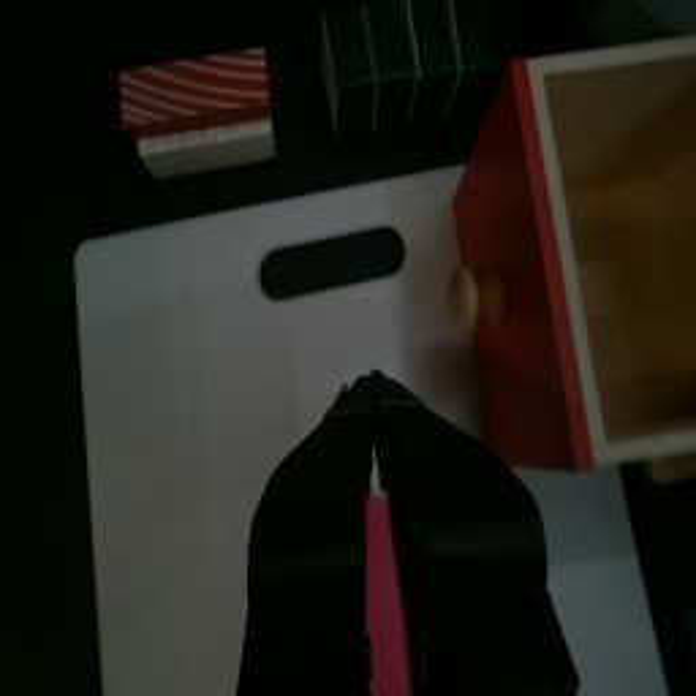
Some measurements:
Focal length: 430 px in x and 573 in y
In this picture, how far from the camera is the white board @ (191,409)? 0.267 m.
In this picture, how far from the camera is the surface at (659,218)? 0.284 m.
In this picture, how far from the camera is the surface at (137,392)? 0.268 m.
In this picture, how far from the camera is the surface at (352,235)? 0.286 m.
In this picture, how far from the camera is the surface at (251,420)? 0.267 m.
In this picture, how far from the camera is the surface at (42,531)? 0.258 m.
